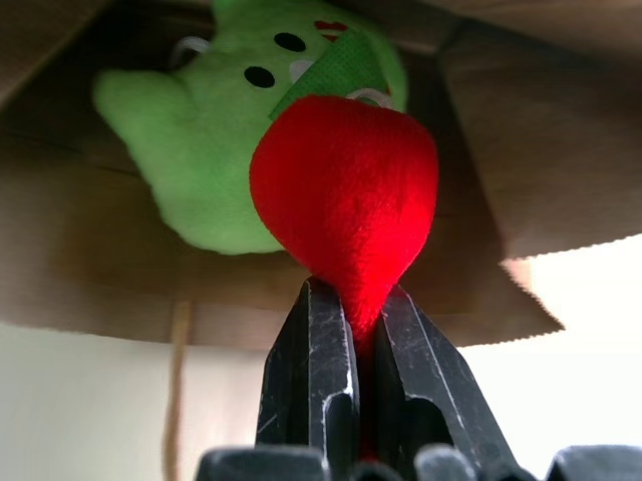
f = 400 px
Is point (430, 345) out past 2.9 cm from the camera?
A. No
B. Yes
B. Yes
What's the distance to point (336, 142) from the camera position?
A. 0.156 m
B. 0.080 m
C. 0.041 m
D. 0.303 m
B. 0.080 m
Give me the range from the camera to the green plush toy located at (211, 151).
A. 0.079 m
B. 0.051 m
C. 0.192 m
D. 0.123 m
D. 0.123 m
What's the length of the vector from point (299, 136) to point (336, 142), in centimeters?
0.9 cm
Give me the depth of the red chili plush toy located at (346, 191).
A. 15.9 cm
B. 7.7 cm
B. 7.7 cm
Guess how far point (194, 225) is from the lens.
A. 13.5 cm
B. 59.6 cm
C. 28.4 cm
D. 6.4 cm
A. 13.5 cm
